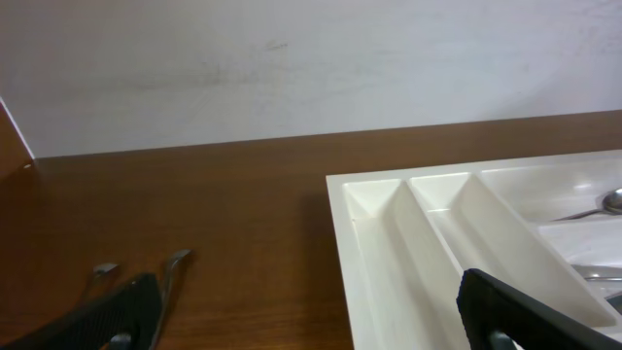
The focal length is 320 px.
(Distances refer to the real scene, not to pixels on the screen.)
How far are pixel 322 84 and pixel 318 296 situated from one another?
398 mm

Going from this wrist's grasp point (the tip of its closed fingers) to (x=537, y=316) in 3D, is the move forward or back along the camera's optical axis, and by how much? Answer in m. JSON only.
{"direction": "back", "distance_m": 0.031}

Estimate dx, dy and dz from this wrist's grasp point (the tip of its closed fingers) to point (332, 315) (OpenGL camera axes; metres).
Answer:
(0.019, -0.088, -0.179)

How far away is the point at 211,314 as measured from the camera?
28.4 centimetres

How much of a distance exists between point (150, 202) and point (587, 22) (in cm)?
77.8

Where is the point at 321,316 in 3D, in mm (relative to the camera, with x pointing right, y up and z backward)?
(8, -122, -274)

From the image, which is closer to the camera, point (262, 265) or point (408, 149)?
point (262, 265)

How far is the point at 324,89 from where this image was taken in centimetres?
58.1

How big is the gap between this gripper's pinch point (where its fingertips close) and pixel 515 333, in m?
0.05

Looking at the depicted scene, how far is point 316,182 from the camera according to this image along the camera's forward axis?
468mm

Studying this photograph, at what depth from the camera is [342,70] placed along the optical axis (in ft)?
1.86

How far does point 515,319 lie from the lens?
70 mm

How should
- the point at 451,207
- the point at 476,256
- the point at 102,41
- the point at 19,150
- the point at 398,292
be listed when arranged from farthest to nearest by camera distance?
the point at 19,150 > the point at 102,41 > the point at 451,207 > the point at 476,256 > the point at 398,292

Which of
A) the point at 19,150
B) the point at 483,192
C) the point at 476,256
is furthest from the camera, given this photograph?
the point at 19,150

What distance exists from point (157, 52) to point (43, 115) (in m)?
0.27

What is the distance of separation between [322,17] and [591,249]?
1.561 feet

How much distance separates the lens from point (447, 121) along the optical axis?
61.8 cm

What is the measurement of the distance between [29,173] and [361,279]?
643 millimetres

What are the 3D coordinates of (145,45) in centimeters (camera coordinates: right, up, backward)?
(-28.8, 22.5, -53.9)

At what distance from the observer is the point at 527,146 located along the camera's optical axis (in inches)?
20.26

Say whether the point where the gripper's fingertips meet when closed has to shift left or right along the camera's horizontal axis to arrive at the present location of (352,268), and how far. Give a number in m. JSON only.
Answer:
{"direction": "right", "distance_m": 0.034}

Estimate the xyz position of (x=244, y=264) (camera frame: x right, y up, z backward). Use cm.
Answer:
(-7.2, -9.4, -33.4)

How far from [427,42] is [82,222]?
60.5 cm

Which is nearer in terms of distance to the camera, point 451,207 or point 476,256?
point 476,256

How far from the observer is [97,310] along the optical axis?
0.07m

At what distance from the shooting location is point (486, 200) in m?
0.34
